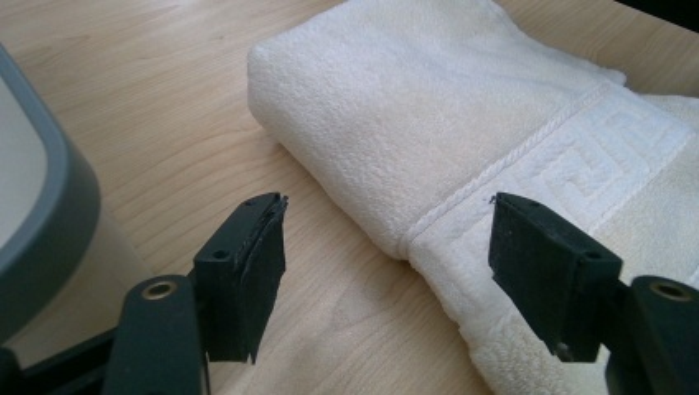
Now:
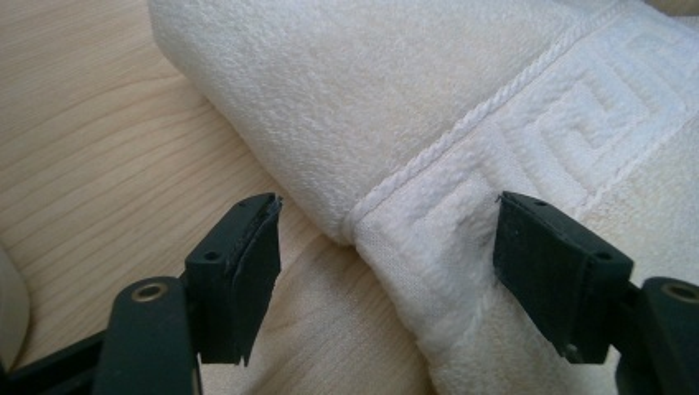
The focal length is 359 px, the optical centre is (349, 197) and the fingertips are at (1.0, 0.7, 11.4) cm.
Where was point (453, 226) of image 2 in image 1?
[483, 245]
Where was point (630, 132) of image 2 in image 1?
[610, 186]
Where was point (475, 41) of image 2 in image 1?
[493, 118]
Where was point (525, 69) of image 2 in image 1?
[529, 138]
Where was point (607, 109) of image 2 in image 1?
[592, 168]
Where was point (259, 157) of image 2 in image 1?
[332, 194]
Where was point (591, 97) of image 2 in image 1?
[579, 159]
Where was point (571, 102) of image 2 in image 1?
[565, 162]
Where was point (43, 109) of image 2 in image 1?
[156, 154]
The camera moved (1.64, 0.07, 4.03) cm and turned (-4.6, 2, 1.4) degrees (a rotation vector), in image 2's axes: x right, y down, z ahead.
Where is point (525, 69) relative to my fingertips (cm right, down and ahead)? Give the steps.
Match in image 1: (529, 138)
Lens distortion: small
With the camera's turn undone = (529, 138) rotated by (4.6, -2, -1.4) degrees = (515, 105)
Shift in y = 105 − 69 = 36 px
Pixels from centre = 105 − 197 = -92 px
Depth = (focal length × move down − pixels from centre × move ahead) ÷ shift = (359 × 0.07 − (-92) × 4.03) ÷ 36 = (25.13 − (-370.76)) ÷ 36 = 395.89 ÷ 36 = 11.0 cm
Right of the camera = (x − centre x) × depth ÷ focal length = (525 − 349) × 11.0 ÷ 359 = 5.4 cm
Down from the camera = (y − centre y) × depth ÷ focal length = (69 − 197) × 11.0 ÷ 359 = -3.9 cm
From the fingertips = (right, down, depth) − fingertips = (5.4, -3.9, 11.0) − (1.0, 0.7, 11.4) = (4.4, -4.6, -0.4) cm
Would the fingertips close on that exact spot? no
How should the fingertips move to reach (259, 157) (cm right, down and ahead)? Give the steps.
Match in image 1: (332, 194)
Lens distortion: small
With the camera's turn undone = (332, 194) rotated by (4.6, -2, -1.4) degrees = (319, 166)
Shift in x = 319 − 259 = 60 px
Pixels from centre = 319 − 349 = -30 px
Depth = (focal length × move right − pixels from centre × move ahead) ÷ shift = (359 × 1.64 − (-30) × 4.03) ÷ 60 = (588.76 − (-120.9)) ÷ 60 = 709.66 ÷ 60 = 11.8 cm
Right of the camera = (x − centre x) × depth ÷ focal length = (259 − 349) × 11.8 ÷ 359 = -3.0 cm
Down from the camera = (y − centre y) × depth ÷ focal length = (157 − 197) × 11.8 ÷ 359 = -1.3 cm
From the fingertips = (right, down, depth) − fingertips = (-3.0, -1.3, 11.8) − (1.0, 0.7, 11.4) = (-4.0, -2.0, 0.4) cm
Would the fingertips close on that exact spot? no
